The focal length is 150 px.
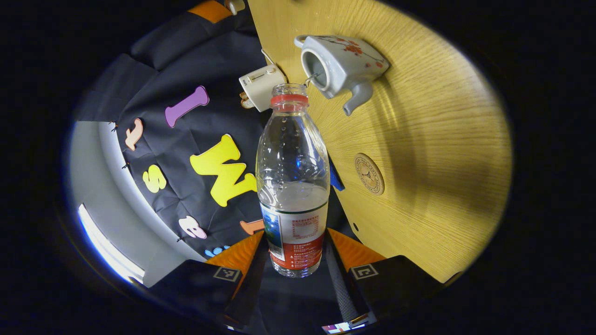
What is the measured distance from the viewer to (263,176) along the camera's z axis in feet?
0.329

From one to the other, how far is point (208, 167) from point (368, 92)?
2.468 feet

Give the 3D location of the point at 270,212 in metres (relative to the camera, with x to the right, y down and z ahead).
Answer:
(-0.019, 0.035, 0.102)

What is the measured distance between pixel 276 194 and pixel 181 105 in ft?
2.751

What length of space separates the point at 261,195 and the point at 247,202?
68.0 centimetres

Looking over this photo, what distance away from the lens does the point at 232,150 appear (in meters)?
0.634

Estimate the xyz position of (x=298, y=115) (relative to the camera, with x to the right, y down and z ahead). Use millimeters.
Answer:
(1, -44, 98)

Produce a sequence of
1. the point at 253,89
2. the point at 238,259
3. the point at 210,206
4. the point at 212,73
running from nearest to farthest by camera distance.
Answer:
the point at 238,259, the point at 253,89, the point at 212,73, the point at 210,206

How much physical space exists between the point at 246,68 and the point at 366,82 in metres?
0.767

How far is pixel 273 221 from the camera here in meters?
0.103

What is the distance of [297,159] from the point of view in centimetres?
9.4

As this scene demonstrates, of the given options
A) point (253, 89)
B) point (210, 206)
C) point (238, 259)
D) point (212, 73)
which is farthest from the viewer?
point (210, 206)

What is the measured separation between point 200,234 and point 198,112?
2.962 ft

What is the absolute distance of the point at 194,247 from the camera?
86.2 cm

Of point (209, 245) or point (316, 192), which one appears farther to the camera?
point (209, 245)

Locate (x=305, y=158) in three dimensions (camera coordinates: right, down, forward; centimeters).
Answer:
(0.5, -0.8, 9.5)

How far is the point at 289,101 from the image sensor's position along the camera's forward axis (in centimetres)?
9.4

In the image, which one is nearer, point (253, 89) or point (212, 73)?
point (253, 89)

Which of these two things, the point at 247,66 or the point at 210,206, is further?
the point at 210,206

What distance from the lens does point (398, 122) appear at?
118 millimetres

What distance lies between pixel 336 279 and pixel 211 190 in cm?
78.3

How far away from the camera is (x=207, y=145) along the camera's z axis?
0.624 meters

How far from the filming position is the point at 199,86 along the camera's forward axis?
1.758 feet
